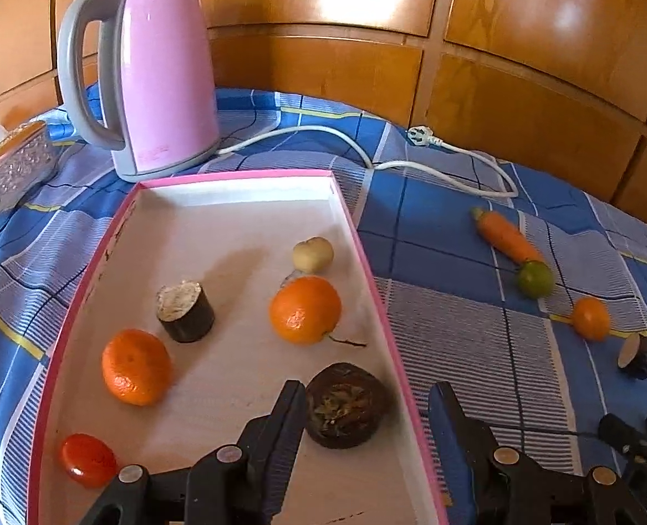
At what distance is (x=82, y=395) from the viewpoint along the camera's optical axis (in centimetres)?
15.2

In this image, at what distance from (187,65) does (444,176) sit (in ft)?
0.99

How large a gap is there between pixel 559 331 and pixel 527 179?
11.23 inches

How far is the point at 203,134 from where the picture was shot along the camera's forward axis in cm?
36.4

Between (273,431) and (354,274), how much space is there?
0.14m

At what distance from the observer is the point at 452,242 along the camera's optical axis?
0.29 metres

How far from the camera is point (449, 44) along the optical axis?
0.39m

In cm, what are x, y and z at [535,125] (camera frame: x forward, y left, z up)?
(42.0, -31.5, 22.2)

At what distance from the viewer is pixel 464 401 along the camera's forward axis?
17.4 centimetres

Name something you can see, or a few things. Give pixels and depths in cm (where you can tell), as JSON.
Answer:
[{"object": "pink-rimmed tray", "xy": [362, 270], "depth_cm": 20.8}, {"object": "red tomato", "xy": [89, 459]}, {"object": "small pale fruit", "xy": [314, 255], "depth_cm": 23.1}, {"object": "pink kettle", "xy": [158, 80], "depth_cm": 28.8}, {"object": "dark round fruit", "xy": [350, 412], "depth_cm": 14.2}, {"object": "dark cut cylinder", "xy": [186, 313], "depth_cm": 17.7}]

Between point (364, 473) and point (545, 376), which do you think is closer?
point (364, 473)

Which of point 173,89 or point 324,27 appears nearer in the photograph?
point 173,89

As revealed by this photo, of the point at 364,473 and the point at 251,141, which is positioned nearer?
the point at 364,473

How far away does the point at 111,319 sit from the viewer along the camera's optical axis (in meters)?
0.20

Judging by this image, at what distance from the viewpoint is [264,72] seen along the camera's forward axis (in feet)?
1.54

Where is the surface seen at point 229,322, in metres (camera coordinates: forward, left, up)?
(0.205, 0.059, -0.036)

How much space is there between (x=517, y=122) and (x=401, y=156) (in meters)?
0.21

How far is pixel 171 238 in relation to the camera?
0.26 metres
